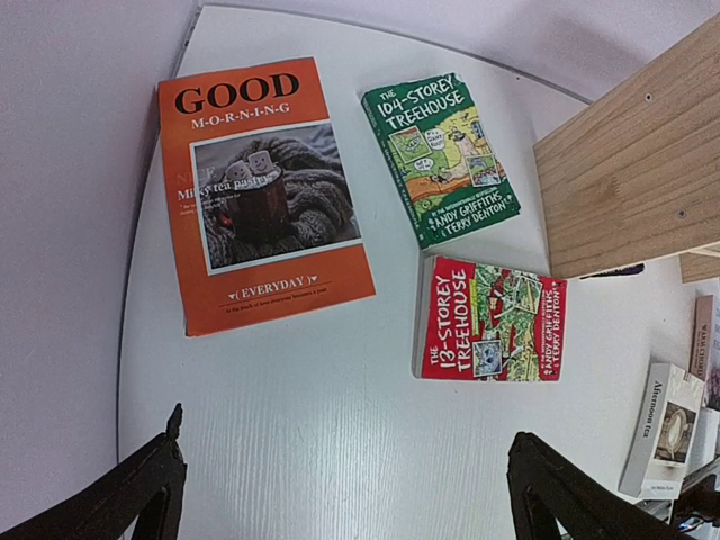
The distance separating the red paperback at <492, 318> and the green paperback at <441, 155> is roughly 19.4 cm.
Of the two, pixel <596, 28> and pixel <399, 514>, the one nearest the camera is pixel <399, 514>.
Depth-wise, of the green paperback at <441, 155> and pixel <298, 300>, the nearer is pixel <298, 300>.
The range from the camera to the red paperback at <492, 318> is 40.8 cm.
